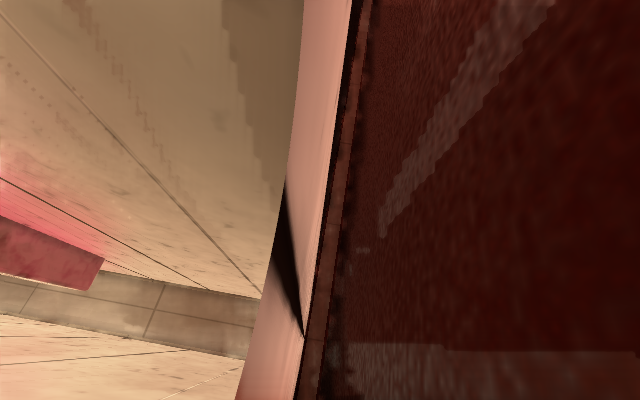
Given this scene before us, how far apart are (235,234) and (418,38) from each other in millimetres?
343

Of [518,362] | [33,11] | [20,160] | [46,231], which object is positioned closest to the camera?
[518,362]

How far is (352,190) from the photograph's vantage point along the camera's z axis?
0.953 metres

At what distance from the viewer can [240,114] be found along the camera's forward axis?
6.13 inches

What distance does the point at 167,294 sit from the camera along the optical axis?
0.999m

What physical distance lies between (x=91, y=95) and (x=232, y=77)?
99mm

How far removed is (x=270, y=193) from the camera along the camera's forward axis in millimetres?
237

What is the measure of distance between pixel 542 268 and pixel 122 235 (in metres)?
0.567

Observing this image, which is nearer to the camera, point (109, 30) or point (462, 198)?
point (109, 30)

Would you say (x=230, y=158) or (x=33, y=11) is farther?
(x=230, y=158)

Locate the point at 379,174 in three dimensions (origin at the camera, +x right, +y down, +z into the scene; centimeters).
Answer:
(10.0, -4.3, 45.3)

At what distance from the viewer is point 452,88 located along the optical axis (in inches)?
7.88

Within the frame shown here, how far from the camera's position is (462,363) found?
0.130 meters

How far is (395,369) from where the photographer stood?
21.9 cm

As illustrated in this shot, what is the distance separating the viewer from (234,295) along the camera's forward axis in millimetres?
1006

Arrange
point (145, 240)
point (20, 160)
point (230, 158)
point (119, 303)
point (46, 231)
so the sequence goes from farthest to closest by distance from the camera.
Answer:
point (119, 303)
point (46, 231)
point (145, 240)
point (20, 160)
point (230, 158)

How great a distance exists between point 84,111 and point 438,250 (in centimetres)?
25.0

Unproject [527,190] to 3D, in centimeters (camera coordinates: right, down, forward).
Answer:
(8.2, -0.4, 10.6)

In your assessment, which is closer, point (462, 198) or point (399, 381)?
point (462, 198)

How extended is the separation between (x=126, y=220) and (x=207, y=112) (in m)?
0.319

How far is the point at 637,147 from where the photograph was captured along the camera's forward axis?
0.070m

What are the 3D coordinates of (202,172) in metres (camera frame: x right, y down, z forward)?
(-0.098, -0.023, 0.224)

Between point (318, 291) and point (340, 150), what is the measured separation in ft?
2.248
